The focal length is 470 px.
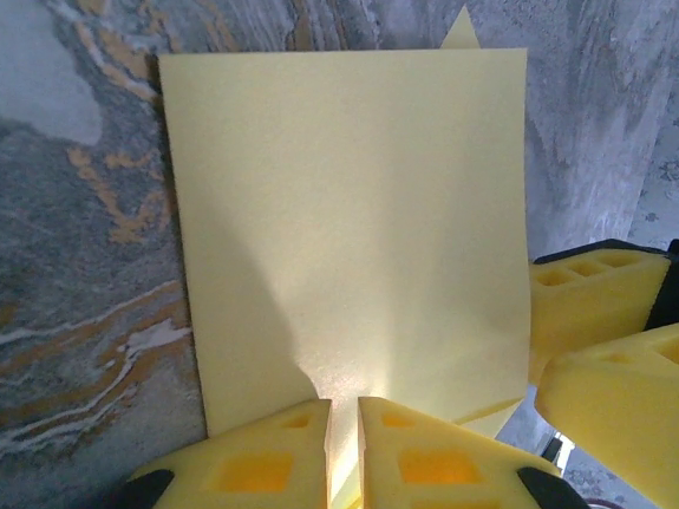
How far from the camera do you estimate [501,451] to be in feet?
0.223

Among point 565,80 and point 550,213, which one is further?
point 550,213

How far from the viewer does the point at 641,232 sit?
58.8cm

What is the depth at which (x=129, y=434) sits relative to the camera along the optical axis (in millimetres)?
62

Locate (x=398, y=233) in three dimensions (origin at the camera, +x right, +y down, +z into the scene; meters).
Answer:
(0.012, -0.004, 0.096)

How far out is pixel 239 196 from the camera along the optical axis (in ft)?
0.211

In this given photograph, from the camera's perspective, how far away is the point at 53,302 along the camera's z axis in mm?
49

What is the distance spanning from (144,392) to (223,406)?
1.5 centimetres

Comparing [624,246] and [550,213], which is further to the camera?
[550,213]

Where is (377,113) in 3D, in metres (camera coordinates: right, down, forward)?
(0.007, -0.025, 0.082)

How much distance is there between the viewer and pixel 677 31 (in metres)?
0.384

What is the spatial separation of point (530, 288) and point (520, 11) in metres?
0.079

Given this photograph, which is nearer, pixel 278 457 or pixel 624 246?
pixel 278 457

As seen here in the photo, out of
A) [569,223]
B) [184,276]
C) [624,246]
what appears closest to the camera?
[184,276]

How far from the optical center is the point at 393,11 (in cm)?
8.2

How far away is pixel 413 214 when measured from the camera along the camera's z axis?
99mm

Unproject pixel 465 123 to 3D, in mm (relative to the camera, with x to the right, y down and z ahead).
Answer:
(29, -30, 106)

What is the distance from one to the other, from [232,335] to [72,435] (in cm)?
2.4

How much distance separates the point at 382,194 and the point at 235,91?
0.038 metres

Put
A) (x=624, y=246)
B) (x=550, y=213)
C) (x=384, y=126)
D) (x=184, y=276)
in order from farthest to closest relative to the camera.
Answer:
(x=550, y=213), (x=624, y=246), (x=384, y=126), (x=184, y=276)

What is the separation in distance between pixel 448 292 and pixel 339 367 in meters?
0.039

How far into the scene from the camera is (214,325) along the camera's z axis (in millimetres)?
68

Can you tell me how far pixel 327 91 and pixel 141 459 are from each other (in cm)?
6.1
